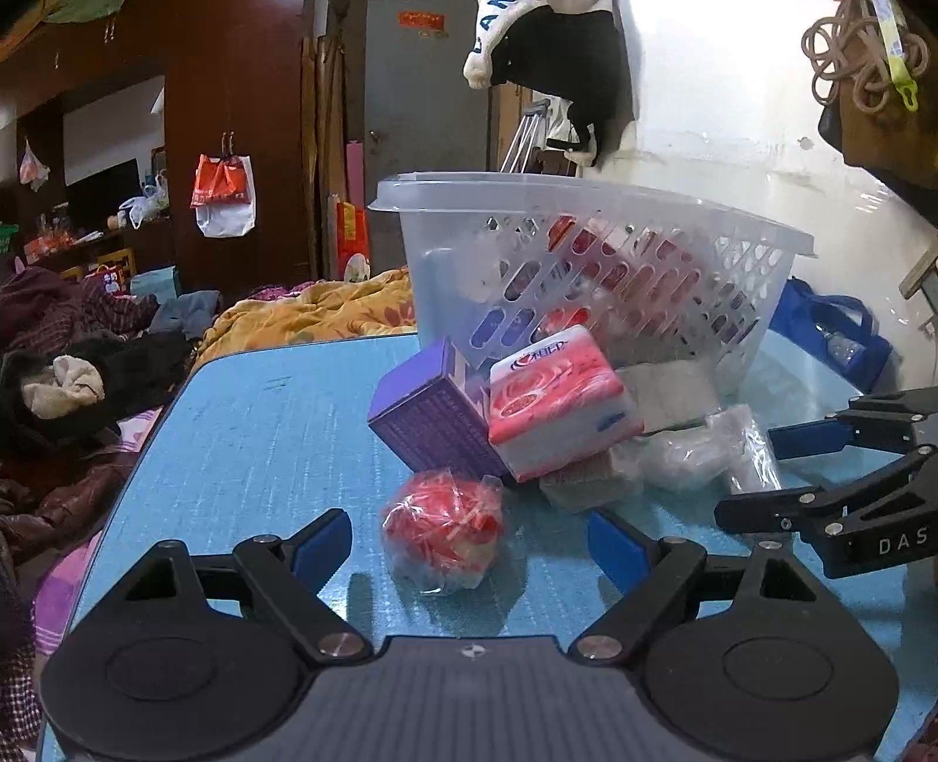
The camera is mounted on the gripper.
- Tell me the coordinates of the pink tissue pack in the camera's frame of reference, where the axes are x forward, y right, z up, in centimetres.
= [15.8, 3.2, 0.6]
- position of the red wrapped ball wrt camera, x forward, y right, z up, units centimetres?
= [13.1, -0.8, -3.5]
